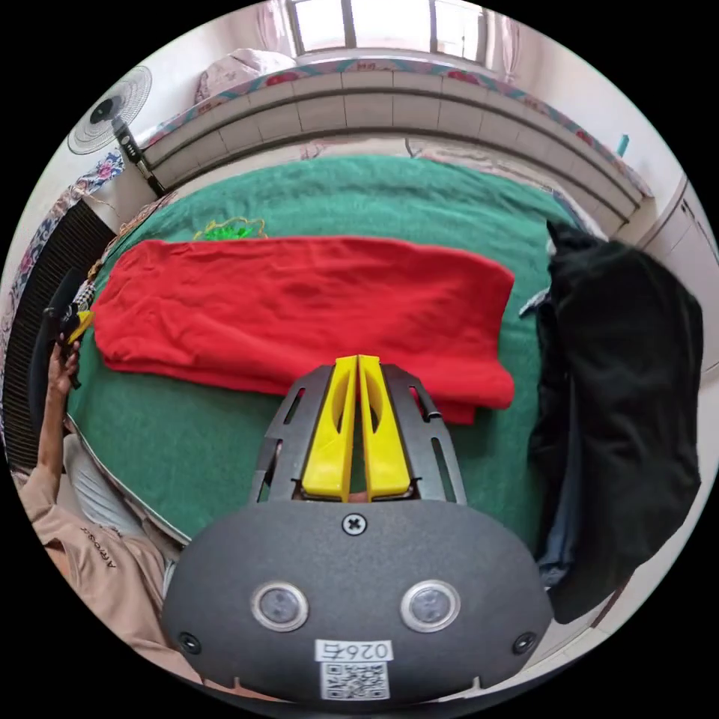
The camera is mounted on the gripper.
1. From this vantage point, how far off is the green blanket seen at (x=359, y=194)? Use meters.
0.437 m, roughly.
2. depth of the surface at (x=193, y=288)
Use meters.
Maybe 0.374 m.
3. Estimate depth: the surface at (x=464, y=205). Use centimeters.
Close to 41.2 cm.
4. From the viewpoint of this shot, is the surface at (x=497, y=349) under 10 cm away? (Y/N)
N
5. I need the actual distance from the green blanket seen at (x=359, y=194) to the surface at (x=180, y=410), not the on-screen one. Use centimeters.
Estimated: 64.1 cm.
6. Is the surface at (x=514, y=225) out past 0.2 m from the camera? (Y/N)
Y
